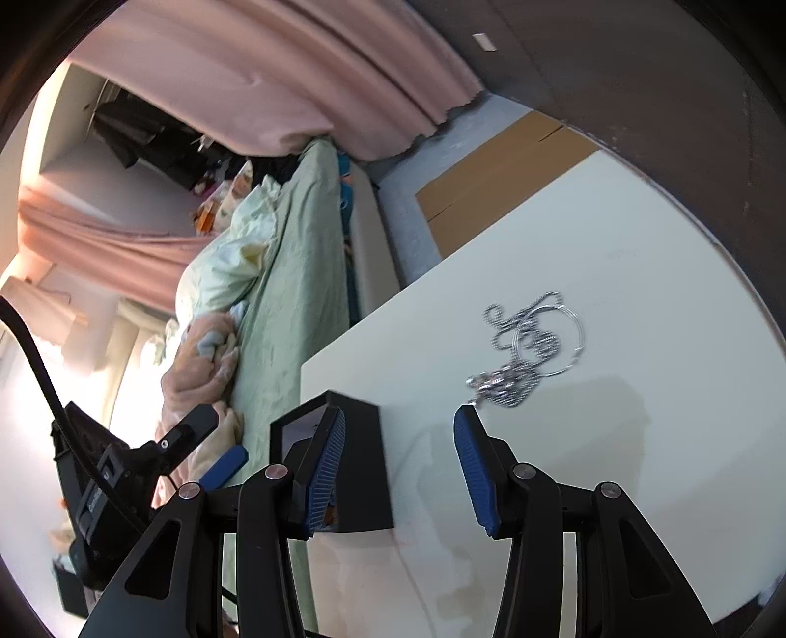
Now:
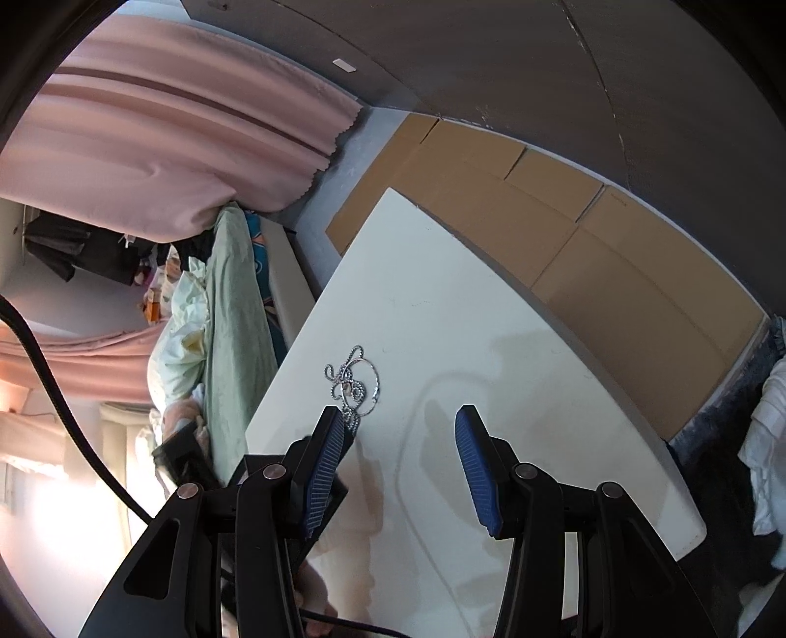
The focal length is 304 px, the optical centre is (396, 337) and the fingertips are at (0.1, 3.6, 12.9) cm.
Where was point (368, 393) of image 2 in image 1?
[563, 349]
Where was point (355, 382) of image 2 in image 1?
[544, 332]
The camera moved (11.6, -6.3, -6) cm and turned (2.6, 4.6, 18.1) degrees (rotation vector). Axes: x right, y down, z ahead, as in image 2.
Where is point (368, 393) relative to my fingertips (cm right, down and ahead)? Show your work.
Match in image 1: (563, 349)
Lens distortion: too large to triangulate
Estimated depth: about 24.8 cm
Right of the camera = (x - centre x) * depth / focal length = (368 - 396) * 24.8 / 304 = -2.3 cm
Down from the camera = (y - centre y) * depth / focal length = (393 - 337) * 24.8 / 304 = 4.6 cm
Offset = (right, down, depth) - fingertips = (-2.3, 4.6, 24.8) - (0.1, 3.6, 12.9) = (-2.4, 1.0, 11.9) cm
Is that point where the fingertips would close? no
